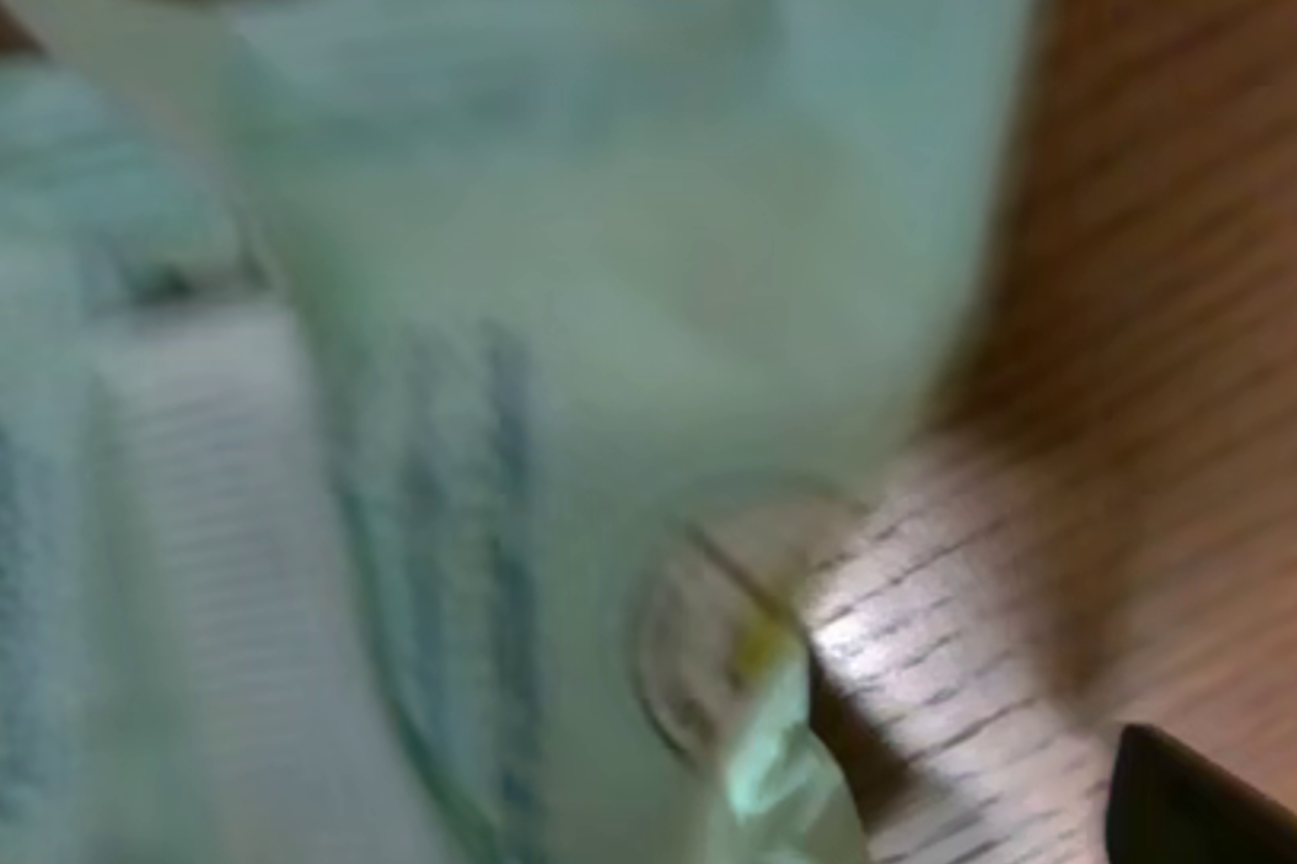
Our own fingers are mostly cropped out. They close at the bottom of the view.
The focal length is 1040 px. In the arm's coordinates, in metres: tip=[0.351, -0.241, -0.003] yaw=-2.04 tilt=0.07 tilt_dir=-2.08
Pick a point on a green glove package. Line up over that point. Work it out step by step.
Green glove package: pixel (304, 396)
Going straight down, the gripper lands at: (692, 826)
Error right in the image ≈ -0.029 m
Error up in the image ≈ 0.044 m
Image right, in the arm's axes = (cos(yaw), sin(yaw)) = (cos(-2.04), sin(-2.04)) = (-0.452, -0.892)
Image up, in the arm's axes = (-sin(yaw), cos(yaw)) = (0.892, -0.452)
Move = error right × image right + error up × image up = -0.029 × (-0.452, -0.892) + 0.044 × (0.892, -0.452) = (0.052, 0.006) m
Target = tip + move = (0.351, -0.241) + (0.052, 0.006) = (0.403, -0.235) m
Distance to move = √(0.052² + 0.006²) = 0.052 m
Lined up already (within 0.02 m)? 0.052 ≥ 0.02, so no
